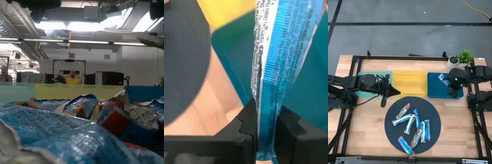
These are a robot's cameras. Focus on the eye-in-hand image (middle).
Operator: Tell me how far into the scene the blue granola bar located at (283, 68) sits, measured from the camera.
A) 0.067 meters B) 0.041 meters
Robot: A) 0.067 meters
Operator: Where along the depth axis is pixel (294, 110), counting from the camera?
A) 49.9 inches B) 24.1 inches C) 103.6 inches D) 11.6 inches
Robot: D) 11.6 inches
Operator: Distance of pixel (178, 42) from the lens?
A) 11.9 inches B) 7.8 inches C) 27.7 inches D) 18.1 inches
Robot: A) 11.9 inches
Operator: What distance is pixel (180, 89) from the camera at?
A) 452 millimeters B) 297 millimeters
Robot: B) 297 millimeters
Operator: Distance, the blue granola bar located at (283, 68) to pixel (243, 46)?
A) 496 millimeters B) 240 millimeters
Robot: B) 240 millimeters
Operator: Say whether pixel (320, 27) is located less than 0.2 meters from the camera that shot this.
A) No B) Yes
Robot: A) No
